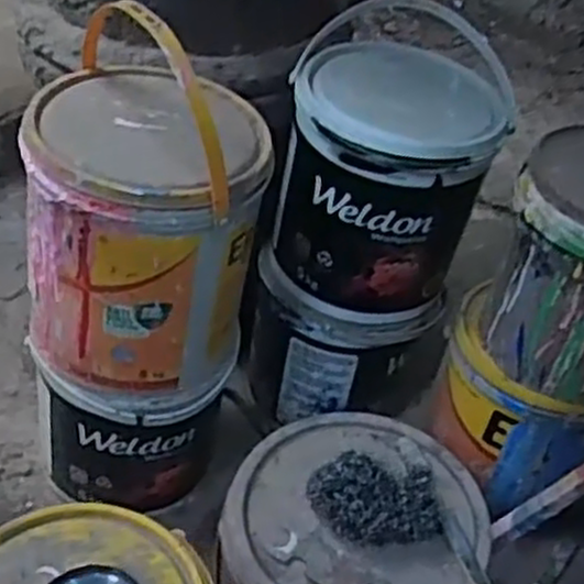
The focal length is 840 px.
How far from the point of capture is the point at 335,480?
568mm

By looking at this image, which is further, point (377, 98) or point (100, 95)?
point (377, 98)

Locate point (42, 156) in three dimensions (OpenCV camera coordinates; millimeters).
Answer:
(-164, -89, 554)

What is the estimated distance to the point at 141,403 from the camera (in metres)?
0.68

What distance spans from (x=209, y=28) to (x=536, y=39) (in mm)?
1189

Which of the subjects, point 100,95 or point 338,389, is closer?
point 100,95

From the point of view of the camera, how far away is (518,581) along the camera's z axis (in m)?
0.81

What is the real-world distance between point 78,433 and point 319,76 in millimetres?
371

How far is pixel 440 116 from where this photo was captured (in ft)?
2.27

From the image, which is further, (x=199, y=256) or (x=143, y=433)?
(x=143, y=433)

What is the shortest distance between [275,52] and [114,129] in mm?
203

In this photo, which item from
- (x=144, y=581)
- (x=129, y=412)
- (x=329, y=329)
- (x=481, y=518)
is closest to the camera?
(x=144, y=581)

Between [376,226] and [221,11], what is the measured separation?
0.700ft

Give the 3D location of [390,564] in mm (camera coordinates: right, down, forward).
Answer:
(69, 190, 579)

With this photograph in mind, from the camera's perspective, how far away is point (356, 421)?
0.67m

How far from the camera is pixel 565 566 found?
0.82 m

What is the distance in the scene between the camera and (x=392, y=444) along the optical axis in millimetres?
651

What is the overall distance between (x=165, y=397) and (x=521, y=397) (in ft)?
1.01

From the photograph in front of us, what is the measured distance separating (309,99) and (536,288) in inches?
9.24

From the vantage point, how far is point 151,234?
0.57 meters

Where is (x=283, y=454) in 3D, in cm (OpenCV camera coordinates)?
(-0.7, 12.4, 63.7)

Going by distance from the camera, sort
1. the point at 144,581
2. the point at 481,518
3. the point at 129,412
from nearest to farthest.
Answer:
1. the point at 144,581
2. the point at 481,518
3. the point at 129,412

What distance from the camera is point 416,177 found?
656mm
